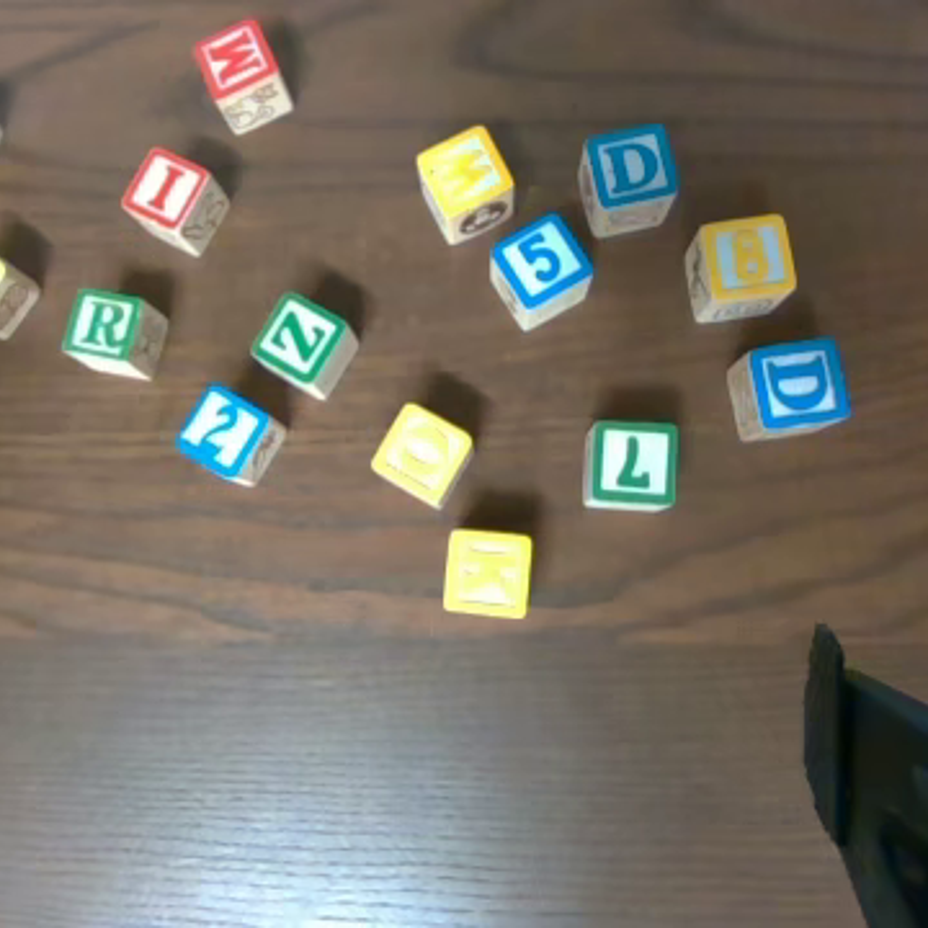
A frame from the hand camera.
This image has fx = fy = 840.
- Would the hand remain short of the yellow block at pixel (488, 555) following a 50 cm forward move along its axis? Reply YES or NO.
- NO.
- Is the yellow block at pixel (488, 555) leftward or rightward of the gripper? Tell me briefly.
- Looks like right.
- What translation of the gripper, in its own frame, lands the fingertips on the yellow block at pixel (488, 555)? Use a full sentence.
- Move the gripper 4.7 cm right, 9.0 cm down and 19.6 cm forward.
